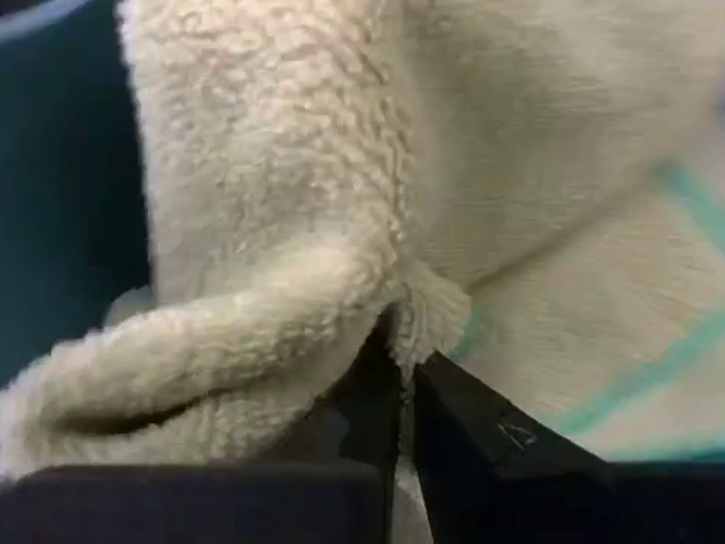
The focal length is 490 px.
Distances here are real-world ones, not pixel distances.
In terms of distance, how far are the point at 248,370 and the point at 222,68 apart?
0.052 meters

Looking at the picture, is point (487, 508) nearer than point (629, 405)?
Yes

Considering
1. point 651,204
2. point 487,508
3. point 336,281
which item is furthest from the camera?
point 651,204

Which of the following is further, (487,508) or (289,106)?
(289,106)

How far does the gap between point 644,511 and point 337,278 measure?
0.054 m

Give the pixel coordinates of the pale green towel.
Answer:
[402, 309]

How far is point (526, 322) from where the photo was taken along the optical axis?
140mm

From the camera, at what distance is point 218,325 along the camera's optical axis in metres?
0.079

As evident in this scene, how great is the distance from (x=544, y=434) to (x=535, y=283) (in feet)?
0.271

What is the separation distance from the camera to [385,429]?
68 millimetres

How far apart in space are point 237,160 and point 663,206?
122 millimetres

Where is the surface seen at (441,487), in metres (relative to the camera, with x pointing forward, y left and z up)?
(0.074, -0.012, -0.033)

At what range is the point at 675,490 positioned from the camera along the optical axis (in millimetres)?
35

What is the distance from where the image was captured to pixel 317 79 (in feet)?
0.268

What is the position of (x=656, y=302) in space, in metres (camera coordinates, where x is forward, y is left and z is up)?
(0.143, -0.086, -0.009)

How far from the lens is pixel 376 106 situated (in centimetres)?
8.4

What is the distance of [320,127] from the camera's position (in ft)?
0.267

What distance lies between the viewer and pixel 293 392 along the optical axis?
85 millimetres
